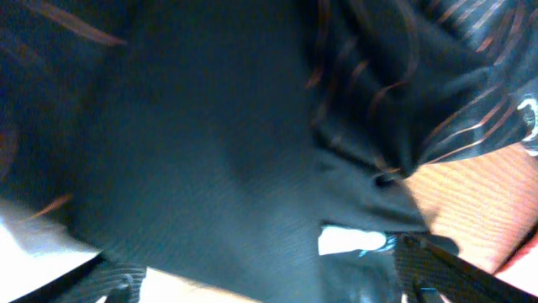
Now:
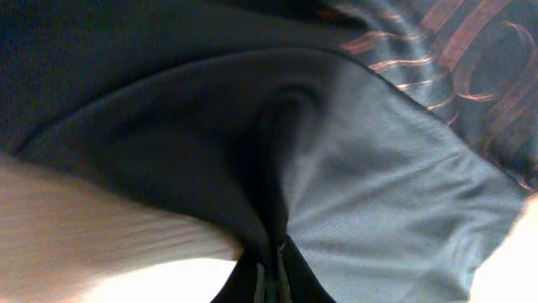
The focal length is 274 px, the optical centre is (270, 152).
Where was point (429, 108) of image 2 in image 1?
out of view
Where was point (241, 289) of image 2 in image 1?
on the gripper
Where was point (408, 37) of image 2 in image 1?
out of view
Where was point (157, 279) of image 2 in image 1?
out of view
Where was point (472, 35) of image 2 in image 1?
out of view
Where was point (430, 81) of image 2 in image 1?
out of view
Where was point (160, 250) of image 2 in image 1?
out of view
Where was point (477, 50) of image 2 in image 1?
out of view
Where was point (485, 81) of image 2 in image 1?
out of view
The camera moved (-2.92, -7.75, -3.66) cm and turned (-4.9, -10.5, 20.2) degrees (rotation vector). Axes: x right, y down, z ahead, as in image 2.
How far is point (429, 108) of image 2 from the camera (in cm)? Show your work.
Match in image 1: out of view, so can't triangulate
Estimated depth ≈ 11.0 cm
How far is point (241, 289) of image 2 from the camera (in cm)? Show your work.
Match in image 1: it moves with the camera, so can't triangulate
Estimated depth ≈ 5.9 cm
